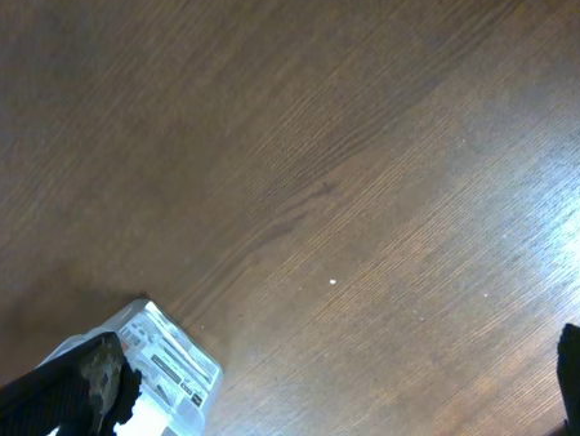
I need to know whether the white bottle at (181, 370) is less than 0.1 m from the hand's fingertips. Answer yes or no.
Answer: No
